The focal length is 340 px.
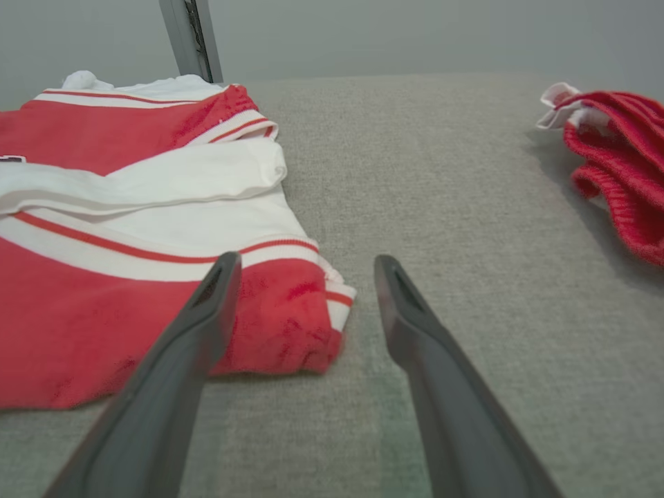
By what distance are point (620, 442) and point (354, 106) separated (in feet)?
0.754

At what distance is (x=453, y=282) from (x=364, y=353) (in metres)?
0.048

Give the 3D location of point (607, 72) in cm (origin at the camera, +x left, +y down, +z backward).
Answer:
(-49.9, -32.0, -61.8)

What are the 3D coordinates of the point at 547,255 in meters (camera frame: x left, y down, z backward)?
(-0.092, 0.003, -0.150)

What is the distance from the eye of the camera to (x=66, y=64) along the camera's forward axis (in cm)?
51.8

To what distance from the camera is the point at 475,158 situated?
0.656 ft

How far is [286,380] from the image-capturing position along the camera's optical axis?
110mm

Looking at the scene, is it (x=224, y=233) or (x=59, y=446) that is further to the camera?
(x=224, y=233)

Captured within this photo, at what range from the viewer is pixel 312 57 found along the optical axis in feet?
1.853

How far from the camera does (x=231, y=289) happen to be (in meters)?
0.091

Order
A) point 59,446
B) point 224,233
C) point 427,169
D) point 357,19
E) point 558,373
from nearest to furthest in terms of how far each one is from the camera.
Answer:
point 59,446 < point 558,373 < point 224,233 < point 427,169 < point 357,19

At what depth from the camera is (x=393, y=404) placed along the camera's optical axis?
107mm

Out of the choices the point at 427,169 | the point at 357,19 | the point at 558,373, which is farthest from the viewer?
the point at 357,19

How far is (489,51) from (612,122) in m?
0.516

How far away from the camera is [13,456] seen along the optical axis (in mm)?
90

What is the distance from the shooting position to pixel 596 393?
11.2cm

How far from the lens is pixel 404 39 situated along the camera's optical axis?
1.824 feet

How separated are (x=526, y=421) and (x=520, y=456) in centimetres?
6.0

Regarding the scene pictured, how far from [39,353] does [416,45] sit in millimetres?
637

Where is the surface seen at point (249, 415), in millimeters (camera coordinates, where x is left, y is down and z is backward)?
(25, 51, -102)

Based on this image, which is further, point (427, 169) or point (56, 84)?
point (56, 84)

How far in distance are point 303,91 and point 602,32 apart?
60.8 cm

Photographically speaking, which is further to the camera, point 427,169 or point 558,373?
point 427,169
